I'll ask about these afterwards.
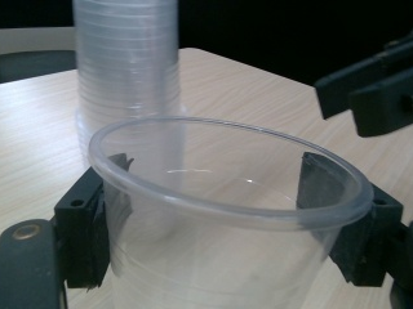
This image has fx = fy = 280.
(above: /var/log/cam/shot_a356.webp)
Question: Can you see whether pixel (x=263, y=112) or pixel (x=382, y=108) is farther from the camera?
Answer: pixel (x=263, y=112)

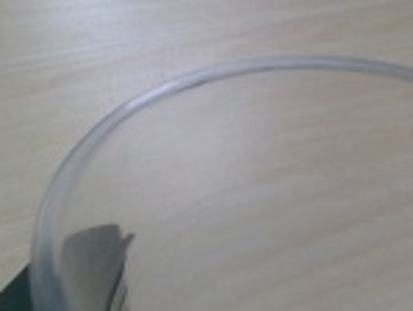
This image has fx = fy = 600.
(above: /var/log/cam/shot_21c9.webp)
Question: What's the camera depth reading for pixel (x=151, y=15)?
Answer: 31.3 cm

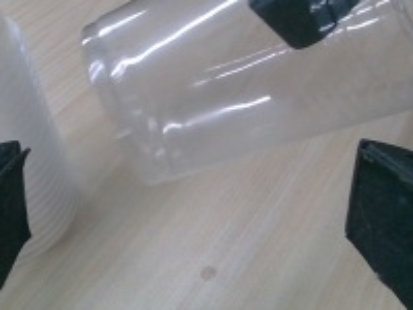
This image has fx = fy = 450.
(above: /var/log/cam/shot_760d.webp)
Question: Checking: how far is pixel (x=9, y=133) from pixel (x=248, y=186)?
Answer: 11.9 cm

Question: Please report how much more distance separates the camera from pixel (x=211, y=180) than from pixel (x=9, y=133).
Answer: 7.0 cm

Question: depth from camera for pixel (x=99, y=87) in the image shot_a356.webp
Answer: 14.4 cm

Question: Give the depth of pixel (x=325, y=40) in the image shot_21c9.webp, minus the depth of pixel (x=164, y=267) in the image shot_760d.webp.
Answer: 10.7 cm

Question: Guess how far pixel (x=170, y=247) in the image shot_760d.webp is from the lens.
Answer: 20.6 cm

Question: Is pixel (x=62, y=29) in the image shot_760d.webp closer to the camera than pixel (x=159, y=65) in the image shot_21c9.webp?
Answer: no

